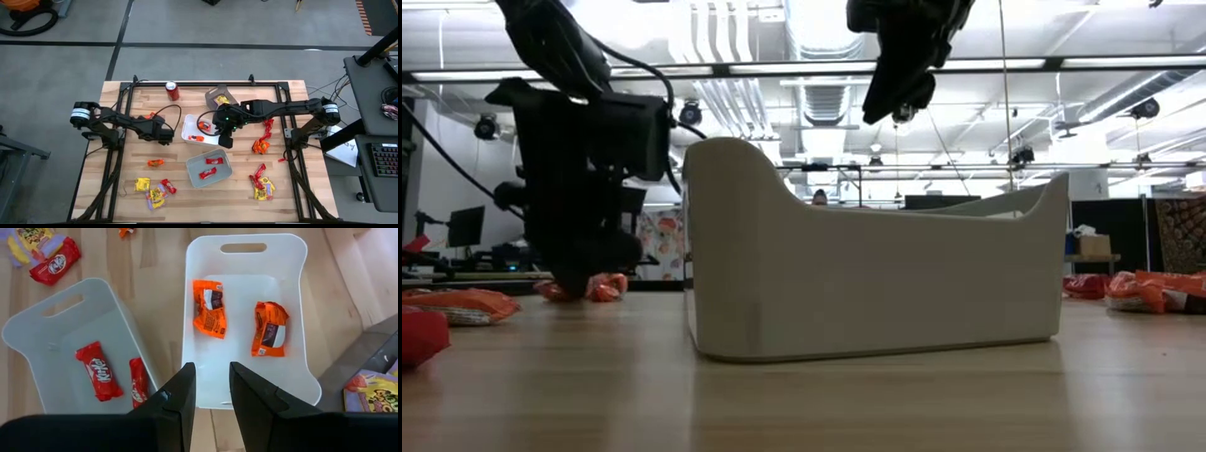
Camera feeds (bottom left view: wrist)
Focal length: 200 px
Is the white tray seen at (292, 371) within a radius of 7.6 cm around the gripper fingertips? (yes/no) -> no
